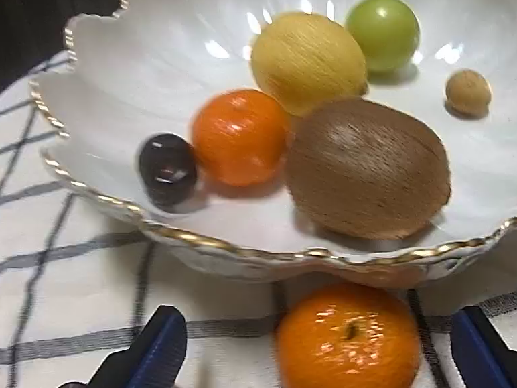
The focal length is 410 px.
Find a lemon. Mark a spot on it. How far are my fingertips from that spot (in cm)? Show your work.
Where the fingertips would meet: at (317, 309), depth ≈ 13.1 cm
Lemon: at (309, 62), depth ≈ 18.6 cm
Forward = object depth - fingertip depth = 18.6 - 13.1 = 5.5 cm
Right of the fingertips ≈ -0.4 cm
Down from the fingertips ≈ -10.0 cm
Distance = sqrt(forward^2 + right^2 + down^2) = sqrt(5.5^2 + (-0.4)^2 + (-10.0)^2) = 11.4 cm
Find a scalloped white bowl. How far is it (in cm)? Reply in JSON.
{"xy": [146, 66], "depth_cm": 22.9}
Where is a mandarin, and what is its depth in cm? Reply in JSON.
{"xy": [347, 347], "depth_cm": 11.5}
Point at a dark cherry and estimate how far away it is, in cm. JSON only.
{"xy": [164, 162], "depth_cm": 15.6}
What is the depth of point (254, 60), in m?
0.199
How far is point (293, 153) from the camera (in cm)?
14.9
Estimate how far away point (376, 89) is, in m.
0.244
